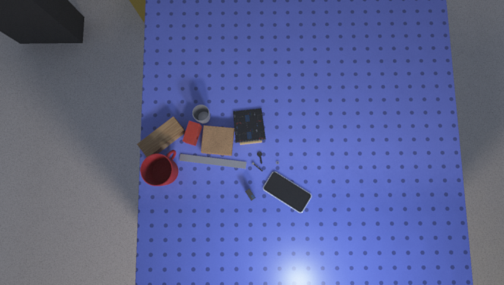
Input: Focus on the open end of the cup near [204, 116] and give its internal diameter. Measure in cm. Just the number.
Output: 5.1
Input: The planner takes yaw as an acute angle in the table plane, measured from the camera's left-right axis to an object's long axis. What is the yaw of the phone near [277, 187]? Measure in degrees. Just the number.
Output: 32
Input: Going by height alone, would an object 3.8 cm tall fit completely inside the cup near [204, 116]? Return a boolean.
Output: true
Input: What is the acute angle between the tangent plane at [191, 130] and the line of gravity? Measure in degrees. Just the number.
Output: 90
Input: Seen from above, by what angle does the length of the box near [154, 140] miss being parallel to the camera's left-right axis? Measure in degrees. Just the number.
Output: 38
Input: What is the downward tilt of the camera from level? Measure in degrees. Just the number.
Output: 82
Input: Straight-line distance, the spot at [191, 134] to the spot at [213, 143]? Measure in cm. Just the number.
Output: 7.5
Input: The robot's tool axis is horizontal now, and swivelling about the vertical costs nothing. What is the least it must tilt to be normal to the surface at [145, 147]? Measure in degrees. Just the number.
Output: 90
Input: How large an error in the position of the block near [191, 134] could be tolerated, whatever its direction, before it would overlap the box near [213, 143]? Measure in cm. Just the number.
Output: 1.0
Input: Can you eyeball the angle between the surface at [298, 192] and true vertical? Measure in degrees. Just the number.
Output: 90
